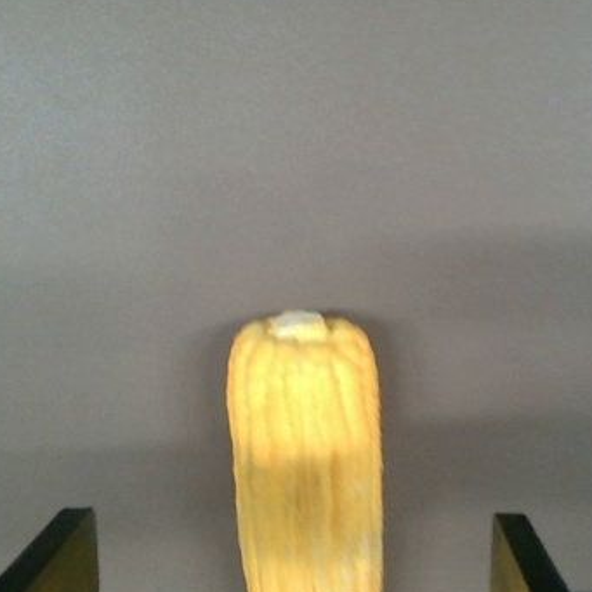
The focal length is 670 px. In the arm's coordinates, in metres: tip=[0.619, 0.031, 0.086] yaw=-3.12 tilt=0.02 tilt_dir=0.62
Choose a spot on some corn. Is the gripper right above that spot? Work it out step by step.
Corn: at (306, 473)
Going straight down, the gripper lands at: (311, 456)
Gap right in the picture ≈ -0.001 m
Gap up in the picture ≈ -0.005 m
Picture right, in the arm's axes = (cos(yaw), sin(yaw)) = (cos(-3.12), sin(-3.12)) = (-1.000, -0.022)
Picture up, in the arm's axes = (-sin(yaw), cos(yaw)) = (0.022, -1.000)
Move = gap right · picture right + gap up · picture up = -0.001 · (-1.000, -0.022) + (-0.005) · (0.022, -1.000) = (0.001, 0.005) m
New position = tip + move = (0.619, 0.031) + (0.001, 0.005) = (0.620, 0.036) m
Distance to move = √(0.001² + 0.005²) = 0.005 m
Lined up (within 0.02 m)? 0.005 < 0.02, so yes
